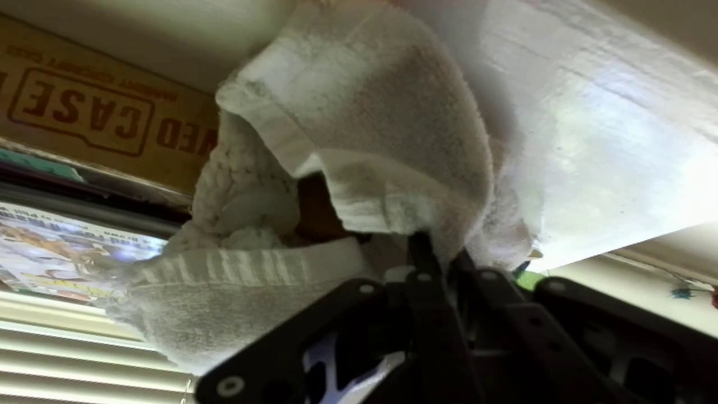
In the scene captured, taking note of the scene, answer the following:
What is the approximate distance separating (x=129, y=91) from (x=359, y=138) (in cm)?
11.3

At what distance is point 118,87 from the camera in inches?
7.28

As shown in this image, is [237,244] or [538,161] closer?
[237,244]

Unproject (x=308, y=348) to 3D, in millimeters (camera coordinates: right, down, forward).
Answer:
(-12, 33, 95)

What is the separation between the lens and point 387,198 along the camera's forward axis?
141mm

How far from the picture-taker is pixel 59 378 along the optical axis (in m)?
0.407

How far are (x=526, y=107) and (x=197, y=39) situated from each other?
14.5cm

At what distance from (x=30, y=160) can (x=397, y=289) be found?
16.3 centimetres

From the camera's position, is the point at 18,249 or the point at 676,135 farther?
the point at 18,249

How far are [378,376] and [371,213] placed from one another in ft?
0.172

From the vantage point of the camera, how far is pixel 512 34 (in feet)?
0.493

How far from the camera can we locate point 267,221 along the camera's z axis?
180mm

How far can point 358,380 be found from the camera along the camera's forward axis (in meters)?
0.116

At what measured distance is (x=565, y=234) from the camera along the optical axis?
293mm

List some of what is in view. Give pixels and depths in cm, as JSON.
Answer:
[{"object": "towel", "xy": [392, 106], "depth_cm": 14.5}]

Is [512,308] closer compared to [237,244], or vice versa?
[512,308]

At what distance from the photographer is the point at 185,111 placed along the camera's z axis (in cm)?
19.6

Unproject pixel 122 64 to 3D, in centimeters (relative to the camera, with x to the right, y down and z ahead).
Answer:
(-11.0, -6.4, 19.0)
